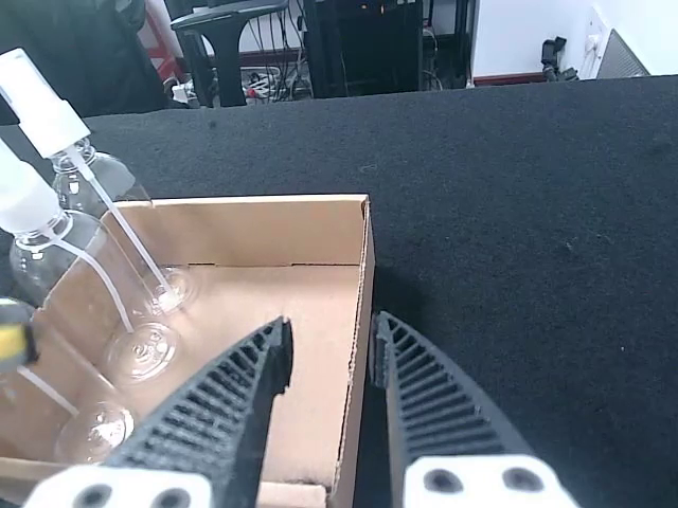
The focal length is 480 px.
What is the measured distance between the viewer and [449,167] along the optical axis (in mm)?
394

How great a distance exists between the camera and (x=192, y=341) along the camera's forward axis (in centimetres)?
30.9

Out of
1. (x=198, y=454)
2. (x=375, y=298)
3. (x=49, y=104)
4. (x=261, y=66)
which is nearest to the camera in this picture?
(x=198, y=454)

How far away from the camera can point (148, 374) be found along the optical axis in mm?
291

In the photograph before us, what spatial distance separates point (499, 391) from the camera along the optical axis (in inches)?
10.12

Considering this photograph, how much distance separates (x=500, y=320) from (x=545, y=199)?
0.117 meters

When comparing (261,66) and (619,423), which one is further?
(261,66)

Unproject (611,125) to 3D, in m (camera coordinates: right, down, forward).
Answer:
(0.222, -0.108, 0.402)

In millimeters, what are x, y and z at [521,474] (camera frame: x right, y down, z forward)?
(29, 37, 80)

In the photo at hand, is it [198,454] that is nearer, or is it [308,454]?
[198,454]

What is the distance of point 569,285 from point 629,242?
0.057 meters

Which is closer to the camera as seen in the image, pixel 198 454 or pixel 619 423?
pixel 198 454

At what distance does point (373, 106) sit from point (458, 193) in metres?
0.152

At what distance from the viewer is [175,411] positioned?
3.77 inches

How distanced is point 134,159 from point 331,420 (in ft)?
1.118

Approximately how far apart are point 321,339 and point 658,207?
0.824 ft

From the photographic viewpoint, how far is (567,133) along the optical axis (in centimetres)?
40.3

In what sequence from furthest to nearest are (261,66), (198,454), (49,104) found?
(261,66), (49,104), (198,454)

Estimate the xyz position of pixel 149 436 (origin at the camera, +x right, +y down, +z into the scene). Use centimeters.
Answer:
(-3.7, 3.4, 9.0)

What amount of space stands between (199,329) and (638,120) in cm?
38.8

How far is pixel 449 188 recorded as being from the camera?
376 mm

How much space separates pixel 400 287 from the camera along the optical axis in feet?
1.032

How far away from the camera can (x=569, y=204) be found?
0.347m
